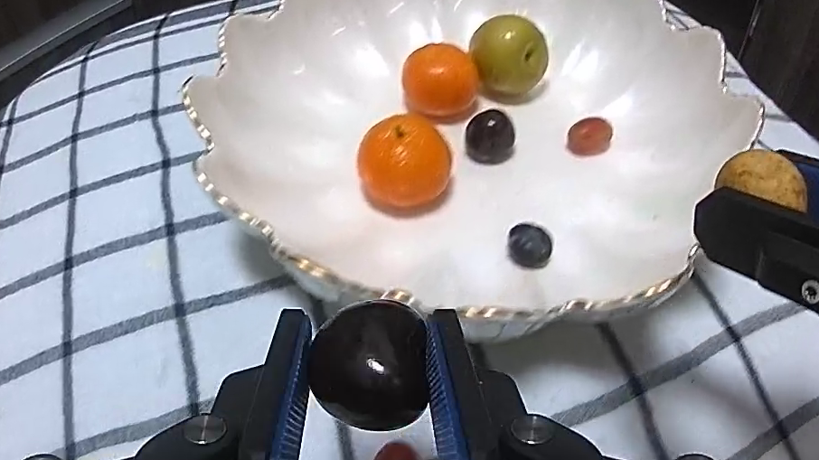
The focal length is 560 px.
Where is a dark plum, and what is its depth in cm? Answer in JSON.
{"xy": [371, 366], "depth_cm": 10.5}
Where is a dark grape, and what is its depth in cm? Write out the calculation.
Location: (489, 136)
Edges: (489, 109), (489, 164)
Span in the image = 164 − 109 = 55 px
Real span ≈ 2.9 cm
Depth = focal length × real span / span in the image = 560 × 2.9 / 55 = 29.5 cm
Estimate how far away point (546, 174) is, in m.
0.283
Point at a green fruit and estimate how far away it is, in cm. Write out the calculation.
Location: (507, 54)
Edges: (496, 15), (526, 99)
Span in the image = √((526 − 496)² + (99 − 15)²) = 89 px
Real span ≈ 5.2 cm
Depth = focal length × real span / span in the image = 560 × 5.2 / 89 = 32.7 cm
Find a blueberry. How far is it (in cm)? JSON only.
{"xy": [530, 246], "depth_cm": 23.8}
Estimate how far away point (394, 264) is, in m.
0.249
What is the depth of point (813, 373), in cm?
18.8
